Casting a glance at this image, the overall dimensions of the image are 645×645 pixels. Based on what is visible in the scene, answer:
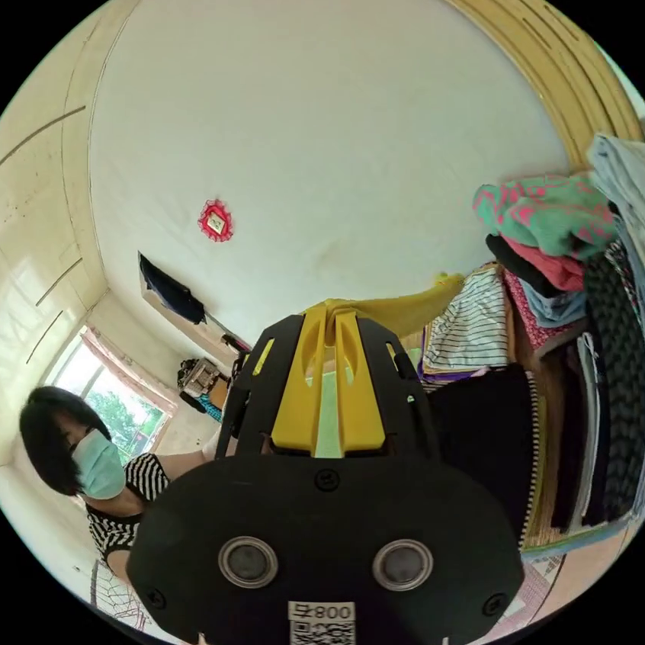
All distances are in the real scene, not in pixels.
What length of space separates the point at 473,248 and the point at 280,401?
95.3 cm

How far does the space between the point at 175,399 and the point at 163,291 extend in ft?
6.776

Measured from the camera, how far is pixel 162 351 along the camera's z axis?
2.889 meters

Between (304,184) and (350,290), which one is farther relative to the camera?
(350,290)

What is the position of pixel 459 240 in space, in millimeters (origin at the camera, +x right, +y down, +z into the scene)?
(546, -325, 711)

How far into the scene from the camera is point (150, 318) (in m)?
2.546

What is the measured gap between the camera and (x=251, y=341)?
1882 mm

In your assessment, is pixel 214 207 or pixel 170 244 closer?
pixel 214 207

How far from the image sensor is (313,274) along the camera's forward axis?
42.93 inches

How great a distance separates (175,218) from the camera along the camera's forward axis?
1.068 meters

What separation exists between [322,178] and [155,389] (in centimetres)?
352.9

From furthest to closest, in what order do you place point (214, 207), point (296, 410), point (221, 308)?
point (221, 308) > point (214, 207) > point (296, 410)

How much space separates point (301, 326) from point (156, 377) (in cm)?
376.0

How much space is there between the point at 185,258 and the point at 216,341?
1.191 metres

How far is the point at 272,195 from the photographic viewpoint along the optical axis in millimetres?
823

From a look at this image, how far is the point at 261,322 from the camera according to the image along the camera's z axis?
1.590m

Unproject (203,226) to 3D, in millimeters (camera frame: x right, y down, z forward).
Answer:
(-690, -550, 1056)

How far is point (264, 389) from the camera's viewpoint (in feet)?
0.244

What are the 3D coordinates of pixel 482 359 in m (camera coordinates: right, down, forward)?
(0.449, 0.107, 0.494)

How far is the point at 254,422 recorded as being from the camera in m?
0.064

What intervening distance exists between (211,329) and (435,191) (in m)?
2.147

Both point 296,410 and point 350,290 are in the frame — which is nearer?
point 296,410

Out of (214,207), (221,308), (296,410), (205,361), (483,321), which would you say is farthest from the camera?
(205,361)
